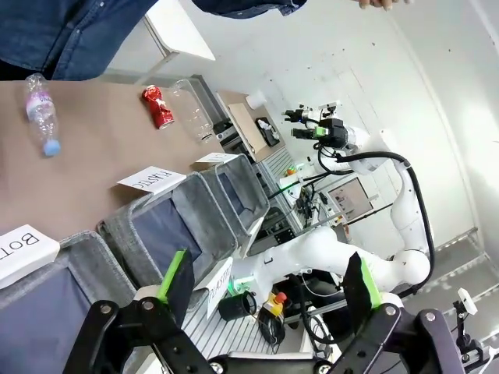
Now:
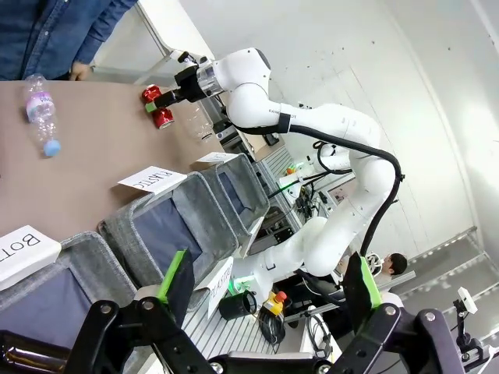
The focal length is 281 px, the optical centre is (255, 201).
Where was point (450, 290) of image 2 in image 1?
[450, 291]
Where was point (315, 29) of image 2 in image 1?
[315, 30]
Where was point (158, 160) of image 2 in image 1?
[158, 160]
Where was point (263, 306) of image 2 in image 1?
[263, 307]
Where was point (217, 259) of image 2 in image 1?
[217, 260]
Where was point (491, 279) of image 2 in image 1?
[492, 280]
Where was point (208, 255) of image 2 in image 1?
[208, 256]
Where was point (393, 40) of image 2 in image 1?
[393, 41]
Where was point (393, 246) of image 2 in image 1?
[392, 246]
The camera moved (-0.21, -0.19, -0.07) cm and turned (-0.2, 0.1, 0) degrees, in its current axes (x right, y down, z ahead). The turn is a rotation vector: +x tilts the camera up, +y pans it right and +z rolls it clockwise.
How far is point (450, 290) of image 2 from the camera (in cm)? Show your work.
In image 1: (450, 291)
Lens distortion: too large to triangulate
Estimated depth ≈ 242.3 cm
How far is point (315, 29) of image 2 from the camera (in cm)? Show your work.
In image 1: (315, 30)
Lens distortion: too large to triangulate
Estimated depth ≈ 280.6 cm
